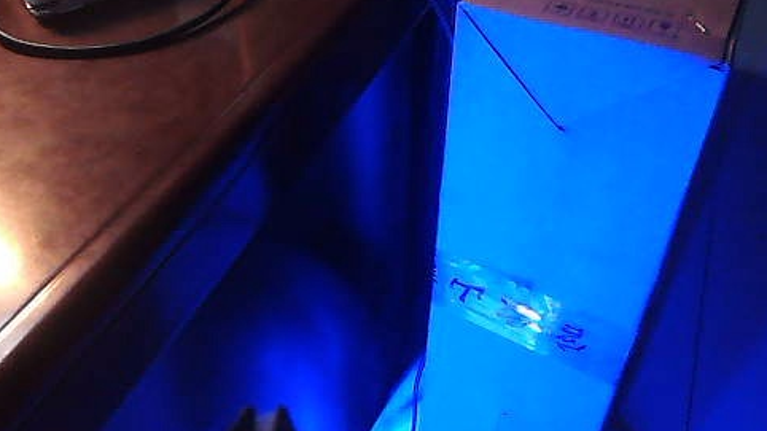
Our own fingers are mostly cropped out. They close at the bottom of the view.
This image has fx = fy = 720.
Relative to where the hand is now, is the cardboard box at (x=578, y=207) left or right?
right
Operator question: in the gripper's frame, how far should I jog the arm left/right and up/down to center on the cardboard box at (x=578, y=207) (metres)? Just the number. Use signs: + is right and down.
(0.125, 0.132)
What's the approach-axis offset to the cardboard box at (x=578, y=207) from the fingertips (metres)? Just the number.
0.225
